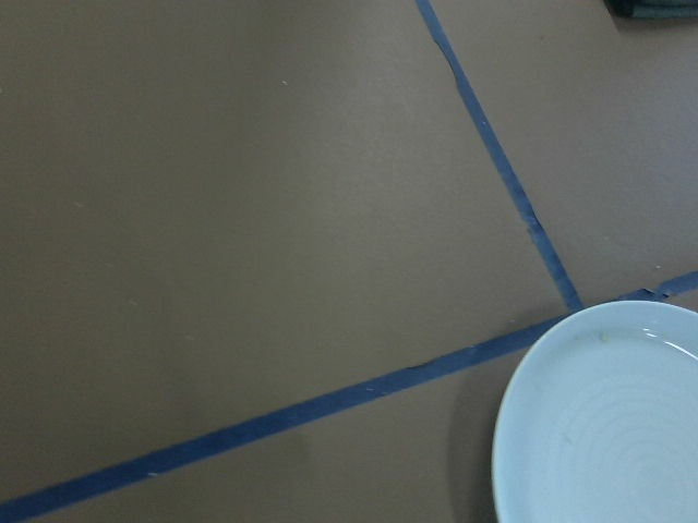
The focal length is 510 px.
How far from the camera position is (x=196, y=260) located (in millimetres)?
255

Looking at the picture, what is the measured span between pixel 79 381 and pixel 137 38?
0.197m

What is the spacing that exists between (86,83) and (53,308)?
129mm

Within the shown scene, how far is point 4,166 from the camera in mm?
258

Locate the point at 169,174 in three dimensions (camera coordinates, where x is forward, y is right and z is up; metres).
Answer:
(0.269, -0.095, 0.048)

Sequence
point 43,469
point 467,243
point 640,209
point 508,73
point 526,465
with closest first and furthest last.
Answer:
point 43,469 → point 526,465 → point 467,243 → point 640,209 → point 508,73

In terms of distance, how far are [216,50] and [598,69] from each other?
25.0 centimetres

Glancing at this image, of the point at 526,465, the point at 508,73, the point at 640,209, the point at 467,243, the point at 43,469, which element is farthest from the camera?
the point at 508,73

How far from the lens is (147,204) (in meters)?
0.261

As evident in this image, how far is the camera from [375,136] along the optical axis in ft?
0.973

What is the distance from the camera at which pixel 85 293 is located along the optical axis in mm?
242

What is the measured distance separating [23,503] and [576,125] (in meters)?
0.355

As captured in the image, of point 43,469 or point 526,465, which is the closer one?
point 43,469

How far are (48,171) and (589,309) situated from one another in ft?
0.937

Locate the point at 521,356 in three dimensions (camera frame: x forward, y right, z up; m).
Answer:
(0.264, 0.090, -0.048)

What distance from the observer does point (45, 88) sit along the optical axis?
0.276 metres

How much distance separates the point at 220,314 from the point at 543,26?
0.949 feet

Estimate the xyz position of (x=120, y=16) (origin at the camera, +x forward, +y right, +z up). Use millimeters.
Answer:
(300, -136, 147)

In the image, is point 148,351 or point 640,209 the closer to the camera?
point 148,351

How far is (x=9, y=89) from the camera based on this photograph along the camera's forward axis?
27.3 cm

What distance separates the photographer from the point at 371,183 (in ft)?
0.937

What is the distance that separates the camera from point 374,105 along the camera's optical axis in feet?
0.997
